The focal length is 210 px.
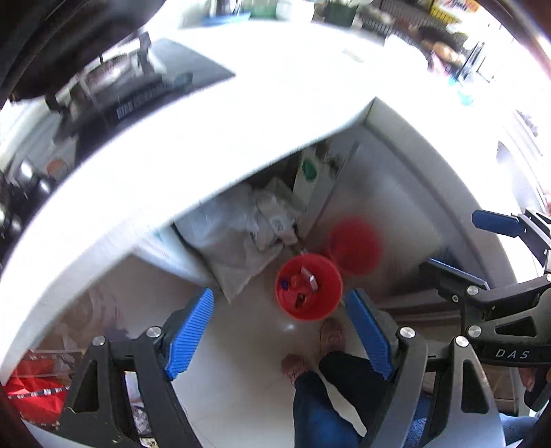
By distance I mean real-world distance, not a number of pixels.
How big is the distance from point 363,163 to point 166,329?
329 millimetres

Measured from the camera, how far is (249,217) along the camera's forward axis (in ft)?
1.70

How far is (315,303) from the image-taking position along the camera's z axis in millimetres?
758

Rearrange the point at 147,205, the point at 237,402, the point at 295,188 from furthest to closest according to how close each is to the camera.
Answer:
the point at 237,402 → the point at 295,188 → the point at 147,205

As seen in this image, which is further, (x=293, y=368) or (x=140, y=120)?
(x=293, y=368)

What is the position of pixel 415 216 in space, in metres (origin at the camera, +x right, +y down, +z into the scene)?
(0.206, -0.021, 0.267)

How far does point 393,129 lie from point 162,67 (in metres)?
0.32

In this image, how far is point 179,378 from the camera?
2.239 feet

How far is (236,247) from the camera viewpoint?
2.083 feet

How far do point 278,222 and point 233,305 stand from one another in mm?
416

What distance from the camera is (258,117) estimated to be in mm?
147

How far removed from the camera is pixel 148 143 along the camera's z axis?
0.439 ft

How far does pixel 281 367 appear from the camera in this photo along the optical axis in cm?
74.3

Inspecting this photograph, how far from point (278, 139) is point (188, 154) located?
8.3cm

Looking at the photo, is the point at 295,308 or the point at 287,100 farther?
the point at 295,308

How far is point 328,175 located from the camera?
40.5cm

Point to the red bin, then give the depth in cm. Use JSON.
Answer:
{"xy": [309, 291], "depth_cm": 79.0}

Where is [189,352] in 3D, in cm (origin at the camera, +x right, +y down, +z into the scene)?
(-3.9, 5.3, 7.4)
